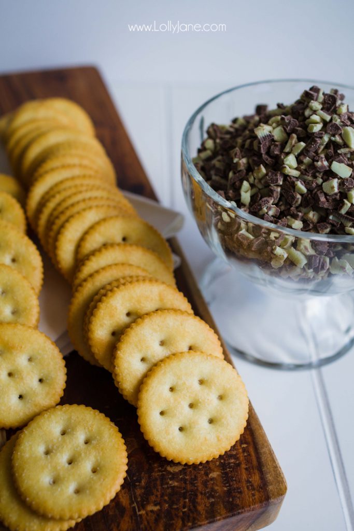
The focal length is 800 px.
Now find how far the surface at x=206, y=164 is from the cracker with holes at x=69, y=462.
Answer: Looks like 6.1 in.
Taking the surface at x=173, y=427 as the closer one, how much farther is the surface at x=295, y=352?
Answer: Close to 3.4 in.
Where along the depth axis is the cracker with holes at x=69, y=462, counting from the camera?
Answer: 12.5 in.
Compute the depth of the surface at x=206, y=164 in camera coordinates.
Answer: It's 15.2 in away.
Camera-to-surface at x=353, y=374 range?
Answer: About 16.1 in from the camera.
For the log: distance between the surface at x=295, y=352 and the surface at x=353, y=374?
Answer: ~1.2 in
